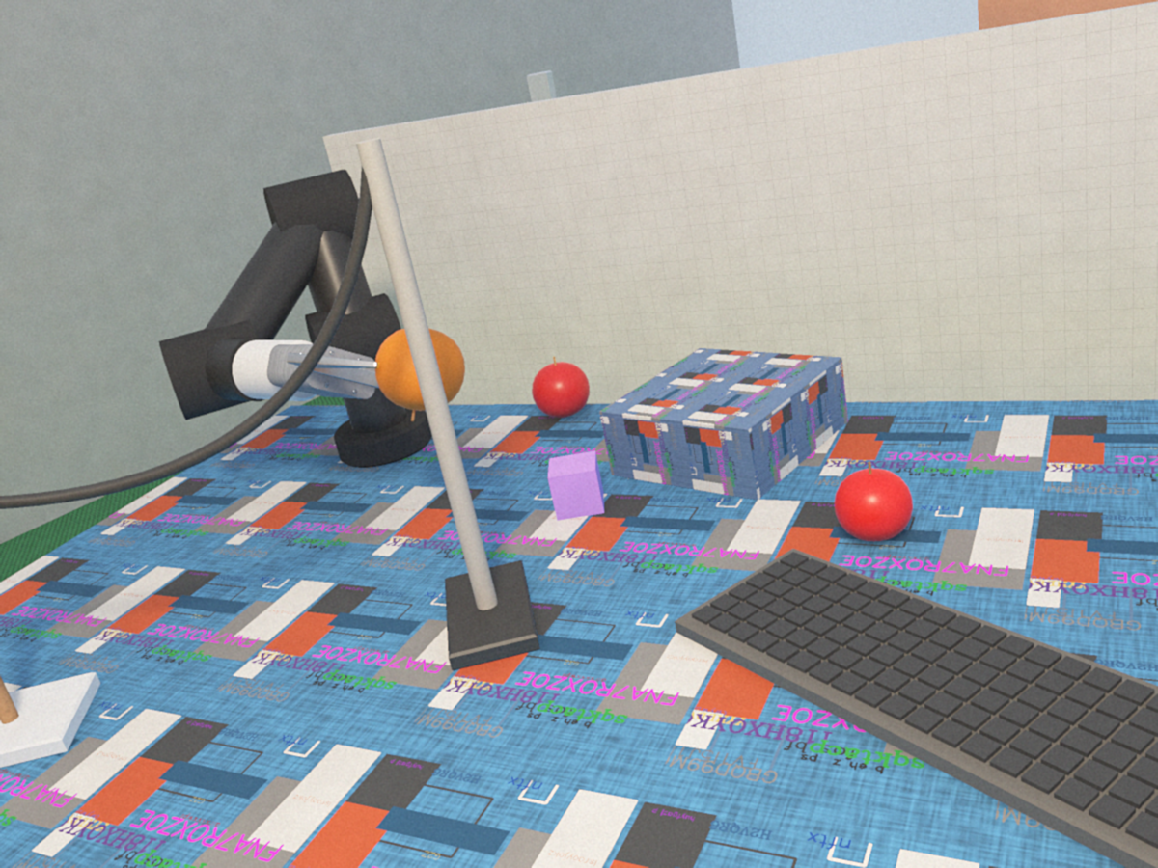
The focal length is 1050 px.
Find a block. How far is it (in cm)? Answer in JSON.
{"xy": [576, 485], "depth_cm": 98.7}
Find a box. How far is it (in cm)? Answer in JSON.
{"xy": [726, 420], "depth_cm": 96.1}
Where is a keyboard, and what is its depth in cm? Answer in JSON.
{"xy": [953, 695], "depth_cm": 64.3}
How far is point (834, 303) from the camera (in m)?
1.34
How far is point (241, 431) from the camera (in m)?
0.77
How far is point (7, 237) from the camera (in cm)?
312.9
